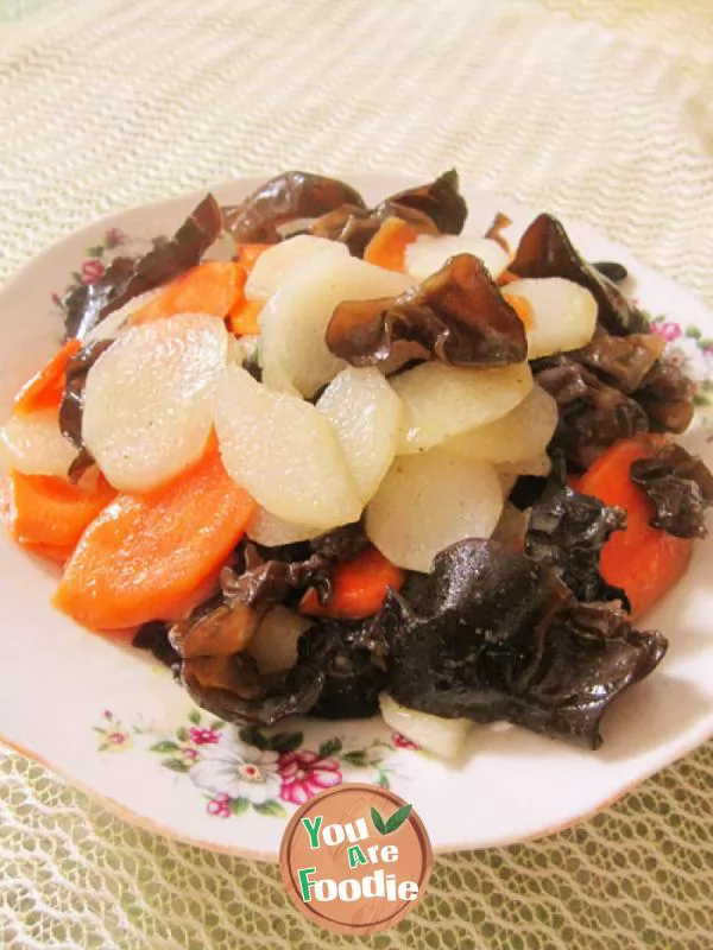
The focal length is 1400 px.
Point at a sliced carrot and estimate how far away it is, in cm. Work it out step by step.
Pixel: (155, 548)
Edges: (67, 612), (238, 486)
Span in the image = √((238 − 67)² + (612 − 486)²) = 212 px
True span ≈ 5.4 cm
Depth = focal length × true span ÷ span in the image = 1400 × 5.4 ÷ 212 = 35.7 cm
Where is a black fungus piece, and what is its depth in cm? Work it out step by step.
Pixel: (510, 646)
Edges: (382, 613), (643, 677)
Span in the image = √((643 − 382)² + (677 − 613)²) = 269 px
True span ≈ 6.2 cm
Depth = focal length × true span ÷ span in the image = 1400 × 6.2 ÷ 269 = 32.3 cm
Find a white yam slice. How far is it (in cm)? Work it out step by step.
Pixel: (153, 399)
Edges: (111, 482), (199, 314)
Span in the image = √((199 − 111)² + (482 − 314)²) = 190 px
True span ≈ 5.0 cm
Depth = focal length × true span ÷ span in the image = 1400 × 5.0 ÷ 190 = 36.8 cm
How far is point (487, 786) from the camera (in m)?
0.313
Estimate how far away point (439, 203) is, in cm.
43.7
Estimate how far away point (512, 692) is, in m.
0.325
